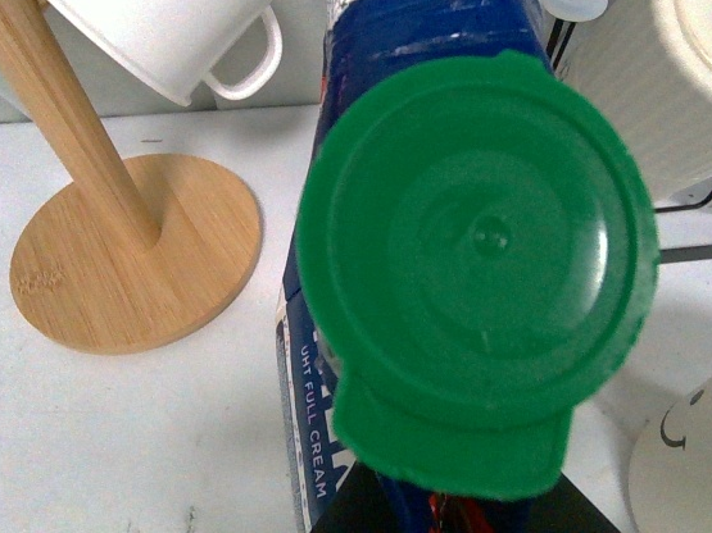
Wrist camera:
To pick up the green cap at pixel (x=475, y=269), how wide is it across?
0.038 m

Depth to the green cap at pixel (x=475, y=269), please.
0.055 m

